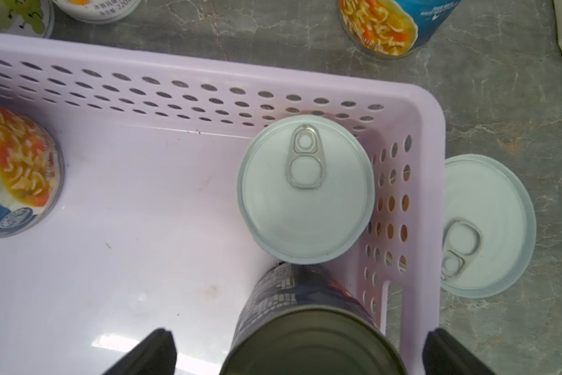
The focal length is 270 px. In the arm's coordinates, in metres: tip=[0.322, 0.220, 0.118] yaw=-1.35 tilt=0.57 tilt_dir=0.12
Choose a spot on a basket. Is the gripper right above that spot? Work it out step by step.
Basket: pixel (142, 254)
Going straight down, the gripper lands at: (297, 347)
Gap right in the image ~ -0.105 m
Gap up in the image ~ 0.020 m
Image right, in the arm's axes = (cos(yaw), sin(yaw)) = (cos(-1.35), sin(-1.35)) = (0.219, -0.976)
Image up, in the arm's axes = (-sin(yaw), cos(yaw)) = (0.976, 0.219)
Move = gap right * image right + gap up * image up = -0.105 * (0.219, -0.976) + 0.020 * (0.976, 0.219) = (-0.003, 0.107) m
New position = tip + move = (0.322, 0.220) + (-0.003, 0.107) = (0.319, 0.327) m
Distance to move = sqrt((-0.003)**2 + 0.107**2) = 0.107 m
Lined up (within 0.02 m)? 0.107 >= 0.02, so no
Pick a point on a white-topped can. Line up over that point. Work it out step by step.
White-topped can: pixel (306, 176)
Going straight down, the gripper lands at: (297, 347)
Gap right in the image ~ 0.007 m
Gap up in the image ~ 0.064 m
Image right, in the arm's axes = (cos(yaw), sin(yaw)) = (cos(-1.35), sin(-1.35)) = (0.219, -0.976)
Image up, in the arm's axes = (-sin(yaw), cos(yaw)) = (0.976, 0.219)
Move = gap right * image right + gap up * image up = 0.007 * (0.219, -0.976) + 0.064 * (0.976, 0.219) = (0.064, 0.007) m
New position = tip + move = (0.322, 0.220) + (0.064, 0.007) = (0.386, 0.227) m
Distance to move = sqrt(0.064**2 + 0.007**2) = 0.064 m
Lined up before the move (within 0.02 m)? 0.064 >= 0.02, so no
